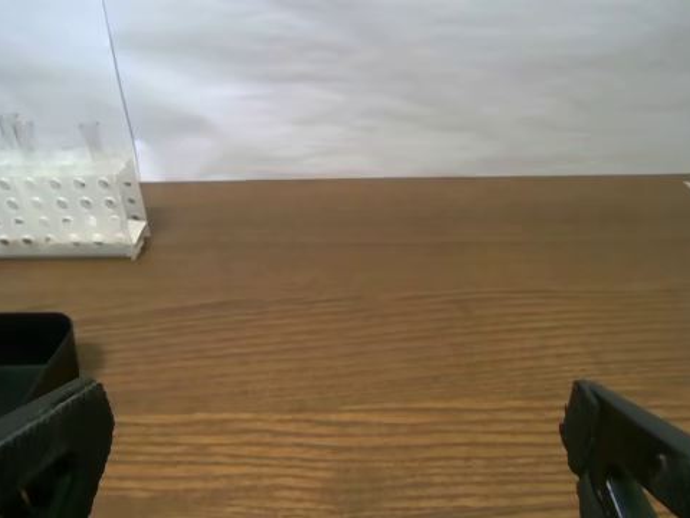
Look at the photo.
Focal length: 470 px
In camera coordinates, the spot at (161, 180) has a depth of 61.6 centimetres.
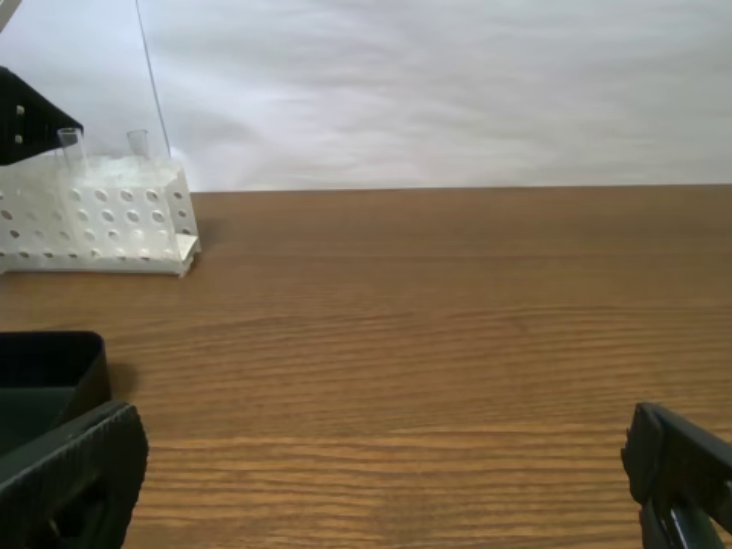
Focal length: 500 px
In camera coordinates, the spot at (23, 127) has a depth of 38.2 centimetres.
